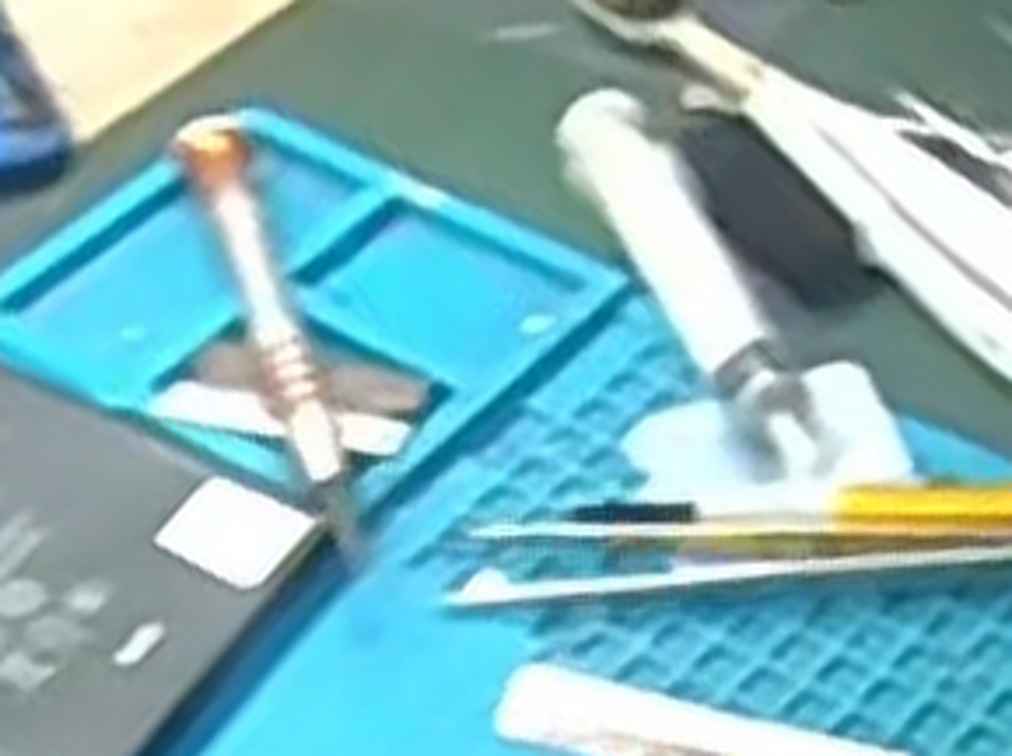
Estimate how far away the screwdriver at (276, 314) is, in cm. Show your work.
Edges: (202, 119), (359, 546)
Physical size across the view ≈ 7.3 cm
Size in pixels = √((359 − 202)² + (546 − 119)²) = 455 px
Focal length ≈ 2550 px
Depth = focal length × physical size ÷ size in pixels = 2550 × 7.3 ÷ 455 = 40.9 cm
